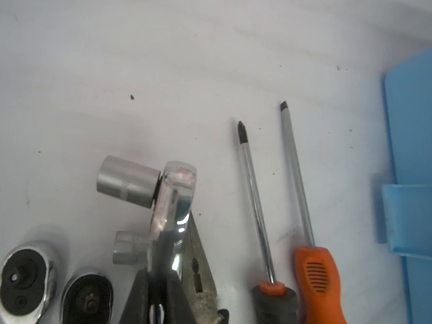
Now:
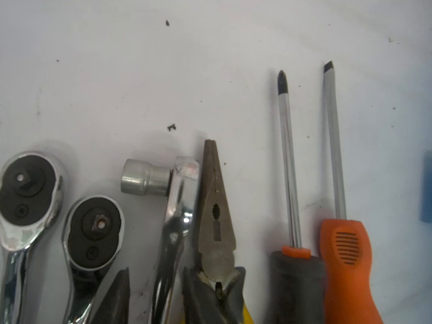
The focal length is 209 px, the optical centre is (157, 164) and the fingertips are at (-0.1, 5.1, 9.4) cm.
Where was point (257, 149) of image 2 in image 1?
[228, 196]
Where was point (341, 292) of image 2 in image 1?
[317, 318]
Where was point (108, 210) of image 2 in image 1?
[98, 285]
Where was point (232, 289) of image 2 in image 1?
out of view
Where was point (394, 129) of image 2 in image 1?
[352, 150]
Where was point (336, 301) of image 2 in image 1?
out of view
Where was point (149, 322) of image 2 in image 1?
out of view
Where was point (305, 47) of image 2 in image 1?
[261, 91]
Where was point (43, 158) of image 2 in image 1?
[34, 250]
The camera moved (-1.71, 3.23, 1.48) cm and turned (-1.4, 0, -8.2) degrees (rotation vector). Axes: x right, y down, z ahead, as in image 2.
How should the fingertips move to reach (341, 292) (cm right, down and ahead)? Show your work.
Same point in image 1: (317, 318)
Lens distortion: small
With the camera's turn undone = (317, 318) rotated by (1.4, 0, 8.2) degrees = (291, 331)
Parallax in x = 291 - 341 = -50 px
Pixels from centre = 291 - 157 = 134 px
Depth = (focal length * move right - pixels from centre * move ahead) / parallax = (209 * (-1.71) - 134 * 1.48) / (-50) = (-357.39 - 198.32) / (-50) = -555.71 / (-50) = 11.1 cm
Right of the camera ≈ 9.8 cm
Down from the camera ≈ 6.4 cm
From the fingertips = (right, down, depth) - fingertips = (9.8, 6.4, 11.1) - (-0.1, 5.1, 9.4) = (9.9, 1.3, 1.7) cm
If I closed now, would that point be between the fingertips? no
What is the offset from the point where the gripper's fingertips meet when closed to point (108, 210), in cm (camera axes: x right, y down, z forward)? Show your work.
Same point in image 1: (98, 285)
Lens distortion: small, but non-square pixels can throw off triangulation
Depth ≈ 9.9 cm
Right of the camera = (x - centre x) * depth / focal length = (108 - 157) * 9.9 / 209 = -2.3 cm
Down from the camera = (y - centre y) * depth / focal length = (210 - 164) * 9.9 / 209 = 2.2 cm
From the fingertips = (right, down, depth) - fingertips = (-2.3, 2.2, 9.9) - (-0.1, 5.1, 9.4) = (-2.2, -2.9, 0.5) cm
If I closed now, would that point be between the fingertips? no
